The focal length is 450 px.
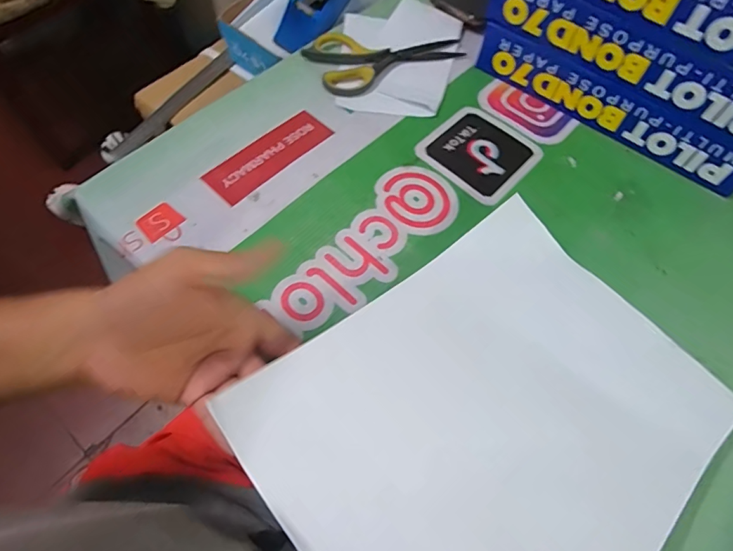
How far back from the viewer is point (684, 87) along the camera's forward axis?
0.38 meters

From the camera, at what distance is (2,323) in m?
0.26

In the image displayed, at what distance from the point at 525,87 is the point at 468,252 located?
9.21 inches

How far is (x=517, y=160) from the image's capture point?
0.43 meters

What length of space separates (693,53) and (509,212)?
196 mm

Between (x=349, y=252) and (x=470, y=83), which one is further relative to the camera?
(x=470, y=83)

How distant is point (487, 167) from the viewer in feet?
1.39

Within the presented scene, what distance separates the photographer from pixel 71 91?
1262 millimetres

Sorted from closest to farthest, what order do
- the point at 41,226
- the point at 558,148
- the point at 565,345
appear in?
1. the point at 565,345
2. the point at 558,148
3. the point at 41,226

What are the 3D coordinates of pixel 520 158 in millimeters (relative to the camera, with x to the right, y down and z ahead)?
(146, -111, 429)

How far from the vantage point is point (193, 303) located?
0.27 metres

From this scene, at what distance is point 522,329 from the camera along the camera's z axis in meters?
0.33

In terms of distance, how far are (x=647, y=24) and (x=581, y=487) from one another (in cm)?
35.6

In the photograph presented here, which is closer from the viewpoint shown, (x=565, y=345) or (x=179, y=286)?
(x=179, y=286)

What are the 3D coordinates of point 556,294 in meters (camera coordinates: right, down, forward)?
(0.140, 0.014, 0.333)

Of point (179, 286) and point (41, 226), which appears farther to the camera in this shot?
point (41, 226)

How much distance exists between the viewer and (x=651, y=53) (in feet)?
1.23

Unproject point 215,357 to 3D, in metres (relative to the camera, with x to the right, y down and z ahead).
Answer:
(-0.098, 0.053, 0.294)

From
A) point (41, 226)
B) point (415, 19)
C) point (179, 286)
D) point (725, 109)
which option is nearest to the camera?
point (179, 286)

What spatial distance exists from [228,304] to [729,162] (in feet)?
1.42

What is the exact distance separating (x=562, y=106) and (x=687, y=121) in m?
0.11

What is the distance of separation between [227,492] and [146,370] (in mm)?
217

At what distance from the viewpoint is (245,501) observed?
429 millimetres
